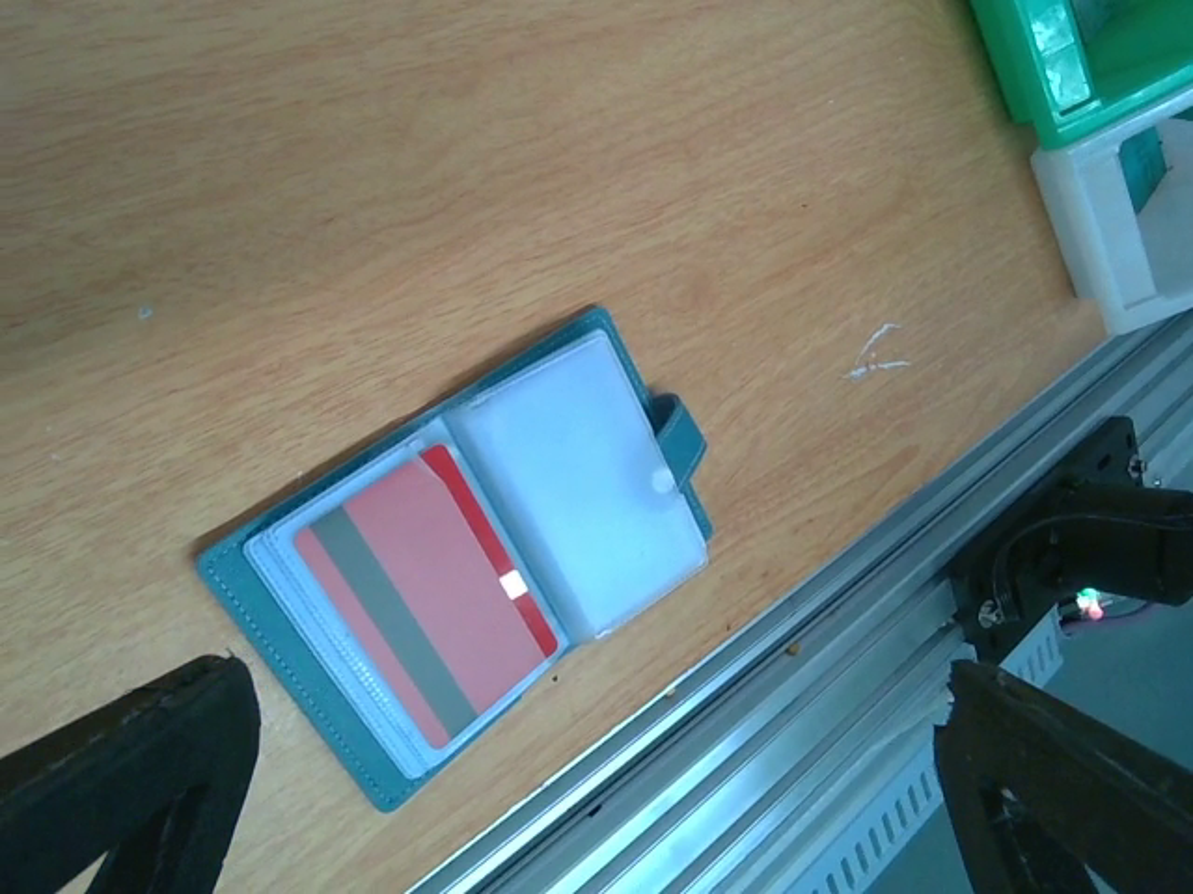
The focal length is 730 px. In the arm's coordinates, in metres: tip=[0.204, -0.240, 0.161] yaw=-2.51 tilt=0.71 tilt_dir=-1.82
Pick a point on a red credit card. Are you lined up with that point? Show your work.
Red credit card: at (412, 563)
Where the gripper would land if lowered vertically: (334, 543)
Gap right in the image ≈ 0.023 m
Gap up in the image ≈ -0.008 m
Image right, in the arm's axes = (cos(yaw), sin(yaw)) = (cos(-2.51), sin(-2.51)) = (-0.807, -0.590)
Image up, in the arm's axes = (-sin(yaw), cos(yaw)) = (0.590, -0.807)
Move = gap right × image right + gap up × image up = 0.023 × (-0.807, -0.590) + (-0.008) × (0.590, -0.807) = (-0.023, -0.007) m
Goal = tip + move = (0.204, -0.240) + (-0.023, -0.007) = (0.181, -0.247) m
Length of the move = √((-0.023)² + (-0.007)²) = 0.024 m
Lined up (within 0.02 m)? 0.024 ≥ 0.02, so no
